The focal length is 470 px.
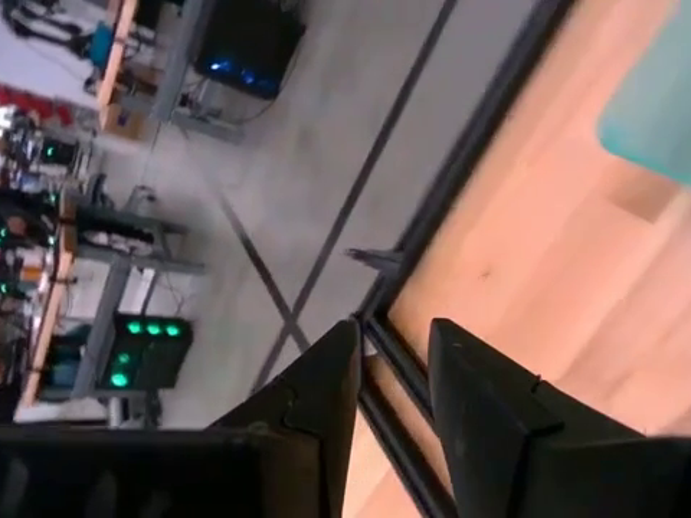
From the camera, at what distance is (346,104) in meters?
2.166

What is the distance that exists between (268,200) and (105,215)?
1470 millimetres

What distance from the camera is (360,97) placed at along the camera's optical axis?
82.21 inches

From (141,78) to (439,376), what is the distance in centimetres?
326.3

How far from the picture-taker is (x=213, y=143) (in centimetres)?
349.3

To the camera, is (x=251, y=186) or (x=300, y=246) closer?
(x=300, y=246)

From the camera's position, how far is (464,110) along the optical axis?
5.188 feet

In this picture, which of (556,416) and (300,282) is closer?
(556,416)

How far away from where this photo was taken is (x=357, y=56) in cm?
215.2

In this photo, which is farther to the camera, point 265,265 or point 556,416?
point 265,265

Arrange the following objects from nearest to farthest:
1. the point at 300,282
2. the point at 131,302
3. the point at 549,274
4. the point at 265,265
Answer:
the point at 549,274 < the point at 300,282 < the point at 265,265 < the point at 131,302

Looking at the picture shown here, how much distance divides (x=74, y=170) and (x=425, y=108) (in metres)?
3.937

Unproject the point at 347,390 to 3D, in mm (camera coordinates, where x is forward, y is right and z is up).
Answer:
(73, 0, -21)

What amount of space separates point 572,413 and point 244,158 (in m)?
3.109

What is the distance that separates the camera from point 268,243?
8.426ft

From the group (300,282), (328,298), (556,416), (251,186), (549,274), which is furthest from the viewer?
(251,186)

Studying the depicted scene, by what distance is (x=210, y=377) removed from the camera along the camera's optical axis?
113.91 inches

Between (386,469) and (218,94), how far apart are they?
3224 millimetres

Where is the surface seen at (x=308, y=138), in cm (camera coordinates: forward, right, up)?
(240.0, -18.9, 61.7)

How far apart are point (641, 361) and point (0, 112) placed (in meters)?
4.575

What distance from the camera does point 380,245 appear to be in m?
1.818

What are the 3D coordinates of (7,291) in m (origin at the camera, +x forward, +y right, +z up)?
(3.029, -2.201, -0.211)

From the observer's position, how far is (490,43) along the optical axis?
5.042ft
